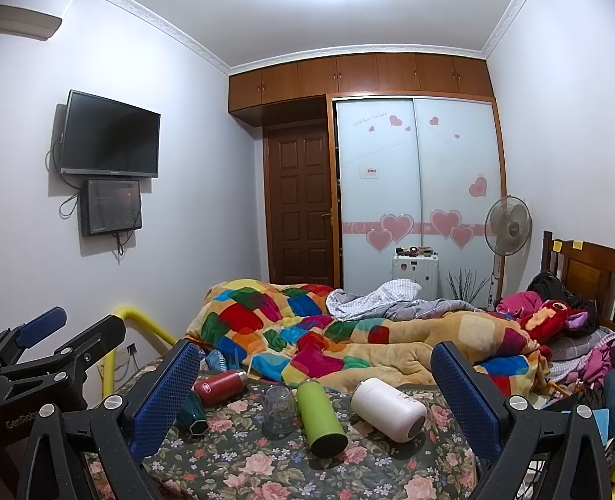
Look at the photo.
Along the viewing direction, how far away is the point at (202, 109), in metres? 2.024
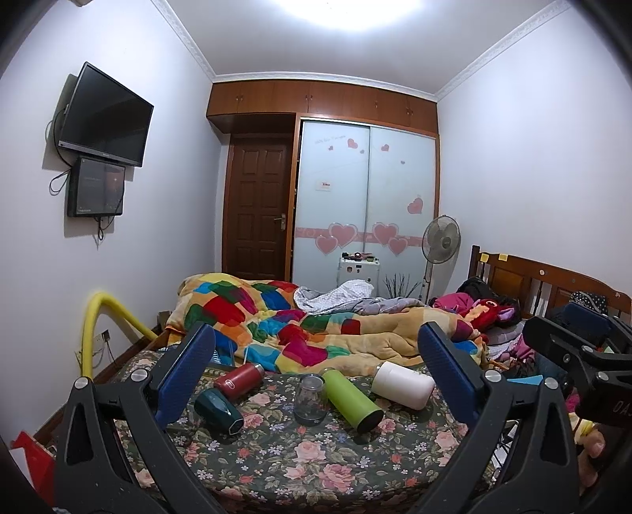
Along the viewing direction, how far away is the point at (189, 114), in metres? 1.758
